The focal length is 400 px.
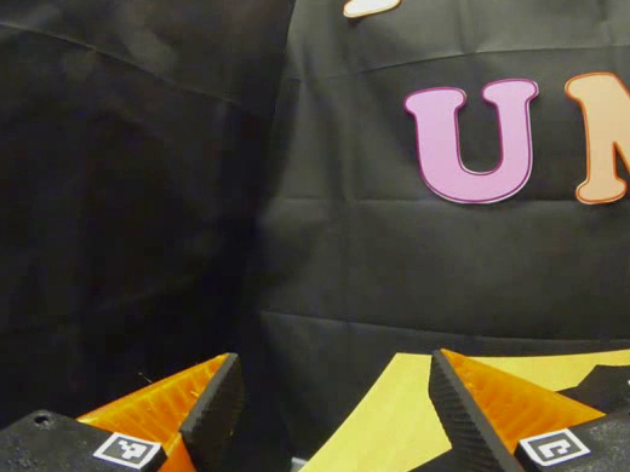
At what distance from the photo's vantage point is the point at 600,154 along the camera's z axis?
60.1 centimetres

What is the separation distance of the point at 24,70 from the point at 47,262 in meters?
0.247

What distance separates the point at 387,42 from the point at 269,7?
1.081 feet

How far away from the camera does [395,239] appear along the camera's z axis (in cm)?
90.1

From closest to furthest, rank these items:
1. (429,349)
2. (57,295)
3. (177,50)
1. (57,295)
2. (177,50)
3. (429,349)

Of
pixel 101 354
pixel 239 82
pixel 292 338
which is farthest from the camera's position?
pixel 292 338

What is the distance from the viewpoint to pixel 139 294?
54.7 cm

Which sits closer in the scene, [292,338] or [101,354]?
[101,354]

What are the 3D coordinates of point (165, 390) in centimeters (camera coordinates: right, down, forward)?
(-5.2, 6.3, 11.7)

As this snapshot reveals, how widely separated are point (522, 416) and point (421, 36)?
0.960 metres

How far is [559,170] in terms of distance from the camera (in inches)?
26.21

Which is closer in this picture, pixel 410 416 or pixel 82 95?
pixel 82 95

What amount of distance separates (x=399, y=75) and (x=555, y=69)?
1.271 feet

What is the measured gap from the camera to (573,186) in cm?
65.5

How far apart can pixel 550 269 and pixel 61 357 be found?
880mm

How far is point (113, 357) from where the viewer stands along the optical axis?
1.584ft

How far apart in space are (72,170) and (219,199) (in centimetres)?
39.0

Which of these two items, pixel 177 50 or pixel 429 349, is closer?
pixel 177 50

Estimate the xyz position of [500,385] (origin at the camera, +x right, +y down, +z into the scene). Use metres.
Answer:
(0.062, 0.062, 0.113)

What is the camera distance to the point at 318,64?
0.985 meters

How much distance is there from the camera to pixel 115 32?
1.338 ft

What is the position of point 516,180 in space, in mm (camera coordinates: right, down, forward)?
(426, -119, 725)

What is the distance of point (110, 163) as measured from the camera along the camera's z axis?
46.3cm
